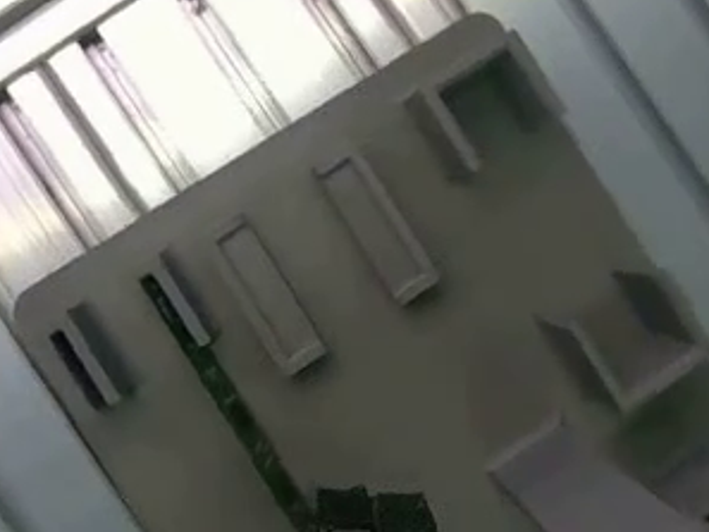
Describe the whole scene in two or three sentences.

A grey board with rounded corners and several raised slots and frames sits at an angle, with a thin green strip lying along part of it. Two dark, blocky tips are visible at the bottom edge. Bright, shiny ridged surfaces show behind the board at the top.

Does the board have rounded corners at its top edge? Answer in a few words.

Yes, it does.

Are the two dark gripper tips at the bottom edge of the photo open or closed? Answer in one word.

Closed

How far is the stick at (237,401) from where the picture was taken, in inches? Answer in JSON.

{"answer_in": 13.3}

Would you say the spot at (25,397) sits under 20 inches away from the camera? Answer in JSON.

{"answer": true}

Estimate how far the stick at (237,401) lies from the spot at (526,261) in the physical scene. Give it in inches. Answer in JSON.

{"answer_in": 4.5}

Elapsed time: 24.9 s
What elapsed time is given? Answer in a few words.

24.9 s

